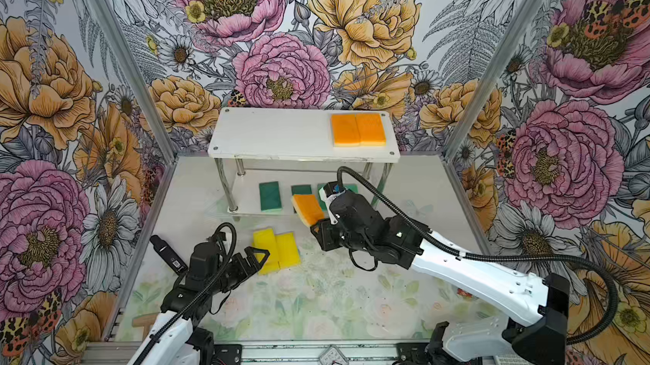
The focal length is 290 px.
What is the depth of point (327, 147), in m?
0.791
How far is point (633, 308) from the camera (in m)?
0.592
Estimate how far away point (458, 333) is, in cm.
61.2
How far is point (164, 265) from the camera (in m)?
0.920
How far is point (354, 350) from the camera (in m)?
0.784
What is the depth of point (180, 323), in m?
0.547
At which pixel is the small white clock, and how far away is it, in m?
(332, 361), 0.735 m
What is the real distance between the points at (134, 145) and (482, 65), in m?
1.231
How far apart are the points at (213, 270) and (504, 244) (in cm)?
91.4
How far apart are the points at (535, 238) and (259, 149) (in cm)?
82.3
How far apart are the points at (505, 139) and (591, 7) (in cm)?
38.2
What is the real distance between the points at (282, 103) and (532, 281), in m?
0.896
